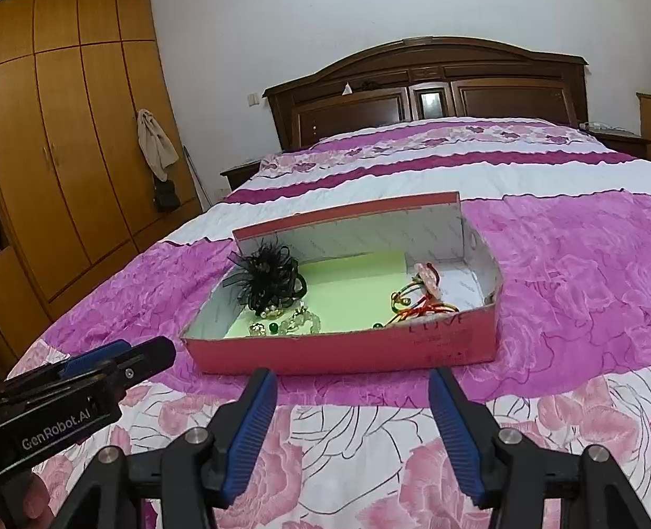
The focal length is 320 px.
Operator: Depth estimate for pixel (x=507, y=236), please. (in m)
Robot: about 0.355 m
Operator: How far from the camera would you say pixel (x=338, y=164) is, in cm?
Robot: about 119.3 cm
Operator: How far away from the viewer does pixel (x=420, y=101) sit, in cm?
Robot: about 162.3 cm
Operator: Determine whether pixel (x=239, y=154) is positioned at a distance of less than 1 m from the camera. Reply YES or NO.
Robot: NO
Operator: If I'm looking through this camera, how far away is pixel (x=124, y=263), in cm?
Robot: about 184.2 cm
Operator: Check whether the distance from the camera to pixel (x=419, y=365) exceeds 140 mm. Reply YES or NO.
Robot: YES
